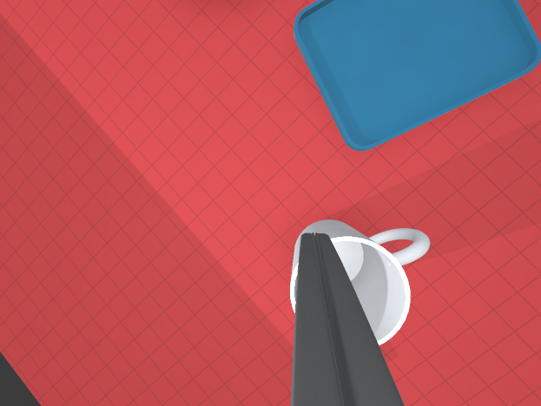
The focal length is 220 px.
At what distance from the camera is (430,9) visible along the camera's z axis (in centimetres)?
22.0

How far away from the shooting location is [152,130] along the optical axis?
269 mm

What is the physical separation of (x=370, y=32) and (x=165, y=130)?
0.251 m

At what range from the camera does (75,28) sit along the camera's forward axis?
0.278 metres

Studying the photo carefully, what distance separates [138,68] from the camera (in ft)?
0.881

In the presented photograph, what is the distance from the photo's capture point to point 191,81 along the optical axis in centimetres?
26.0

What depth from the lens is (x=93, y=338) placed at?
0.291 m

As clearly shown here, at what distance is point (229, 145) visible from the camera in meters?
0.257

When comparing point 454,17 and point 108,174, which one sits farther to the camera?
point 108,174

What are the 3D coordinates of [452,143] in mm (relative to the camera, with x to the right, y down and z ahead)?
(186, -61, 225)

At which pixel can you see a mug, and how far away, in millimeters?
[372,271], 207 millimeters

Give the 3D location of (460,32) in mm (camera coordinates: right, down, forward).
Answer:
(188, -169, 217)

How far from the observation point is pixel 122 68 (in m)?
0.272

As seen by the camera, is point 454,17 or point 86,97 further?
point 86,97

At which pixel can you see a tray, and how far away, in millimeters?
(411, 56), 224 millimeters

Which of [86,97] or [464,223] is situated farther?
[86,97]

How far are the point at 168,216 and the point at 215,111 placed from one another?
13.8cm

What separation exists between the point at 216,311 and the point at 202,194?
142 mm

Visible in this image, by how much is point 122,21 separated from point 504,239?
49.3 centimetres
